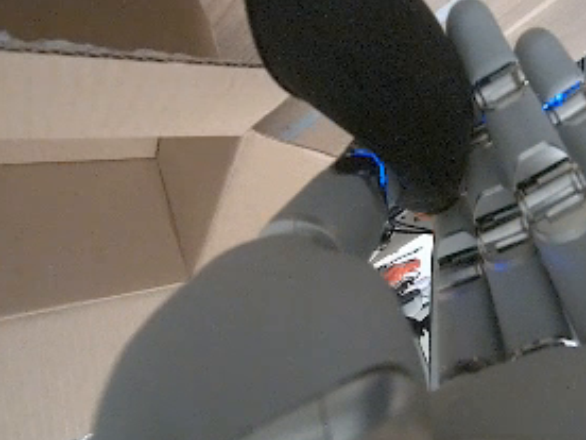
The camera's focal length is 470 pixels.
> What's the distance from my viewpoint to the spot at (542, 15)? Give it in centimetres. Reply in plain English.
The camera is separated from the spot at (542, 15) by 49.3 centimetres.
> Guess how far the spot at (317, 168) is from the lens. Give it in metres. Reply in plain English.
The spot at (317, 168) is at a depth of 0.337 metres.
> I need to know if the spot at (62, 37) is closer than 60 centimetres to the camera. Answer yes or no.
Yes
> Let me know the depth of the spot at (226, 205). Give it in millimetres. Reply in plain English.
The distance from the camera to the spot at (226, 205) is 380 millimetres.
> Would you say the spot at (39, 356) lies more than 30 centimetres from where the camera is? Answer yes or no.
Yes
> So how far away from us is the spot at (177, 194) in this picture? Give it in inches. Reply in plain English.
The range from the camera to the spot at (177, 194) is 18.8 inches.
